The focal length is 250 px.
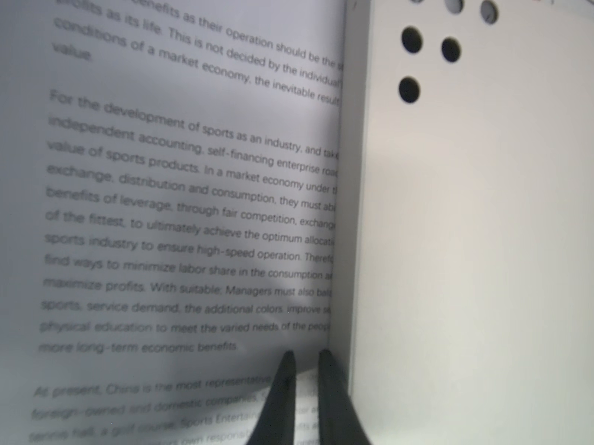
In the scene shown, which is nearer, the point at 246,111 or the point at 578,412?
the point at 246,111

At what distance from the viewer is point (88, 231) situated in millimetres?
78

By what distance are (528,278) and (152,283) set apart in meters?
0.147

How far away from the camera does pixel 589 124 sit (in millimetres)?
109

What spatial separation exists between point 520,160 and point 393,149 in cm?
6.0

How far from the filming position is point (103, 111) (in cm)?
7.8

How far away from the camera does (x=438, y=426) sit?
9.5 cm

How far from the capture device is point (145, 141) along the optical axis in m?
0.081

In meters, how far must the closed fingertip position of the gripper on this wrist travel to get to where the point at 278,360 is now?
0.010

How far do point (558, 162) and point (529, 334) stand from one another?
0.234 ft

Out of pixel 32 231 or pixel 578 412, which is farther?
pixel 578 412

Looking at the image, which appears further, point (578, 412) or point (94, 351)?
point (578, 412)

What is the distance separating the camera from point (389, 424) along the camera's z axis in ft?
0.298

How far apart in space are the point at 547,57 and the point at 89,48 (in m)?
0.172

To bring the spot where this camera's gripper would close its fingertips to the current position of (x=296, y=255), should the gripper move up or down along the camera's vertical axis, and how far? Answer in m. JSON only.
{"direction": "up", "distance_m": 0.040}

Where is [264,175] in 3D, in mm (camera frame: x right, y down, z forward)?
(-12, -16, 90)

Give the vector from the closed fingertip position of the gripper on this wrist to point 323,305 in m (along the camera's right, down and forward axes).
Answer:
(0.008, -0.021, 0.002)

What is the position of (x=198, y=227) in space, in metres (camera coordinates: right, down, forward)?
(-0.033, 0.002, 0.085)

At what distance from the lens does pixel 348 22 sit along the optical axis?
9.1 centimetres

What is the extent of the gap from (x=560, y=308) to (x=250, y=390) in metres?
0.137

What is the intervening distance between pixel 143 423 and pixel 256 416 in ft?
0.121

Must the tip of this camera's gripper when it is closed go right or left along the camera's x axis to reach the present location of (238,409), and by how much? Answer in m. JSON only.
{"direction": "left", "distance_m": 0.024}

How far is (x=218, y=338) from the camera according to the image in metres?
0.088

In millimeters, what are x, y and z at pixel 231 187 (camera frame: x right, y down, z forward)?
(-22, -11, 88)

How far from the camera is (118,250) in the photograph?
8.0 cm
